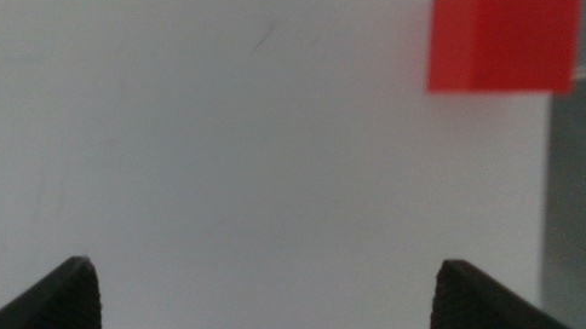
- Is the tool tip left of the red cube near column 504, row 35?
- Yes.
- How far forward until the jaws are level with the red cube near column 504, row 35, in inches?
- 6.1 inches.
